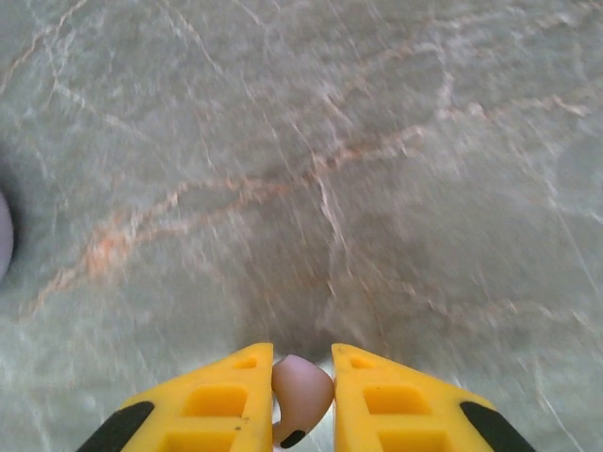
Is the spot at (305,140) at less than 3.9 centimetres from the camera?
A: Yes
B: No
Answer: B: No
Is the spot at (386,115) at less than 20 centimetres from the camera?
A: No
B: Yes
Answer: B: Yes
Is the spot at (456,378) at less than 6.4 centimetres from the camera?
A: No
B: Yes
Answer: A: No
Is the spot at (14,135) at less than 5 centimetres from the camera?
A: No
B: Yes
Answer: A: No
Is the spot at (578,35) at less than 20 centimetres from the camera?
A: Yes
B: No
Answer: A: Yes
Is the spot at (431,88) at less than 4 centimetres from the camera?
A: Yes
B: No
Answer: B: No
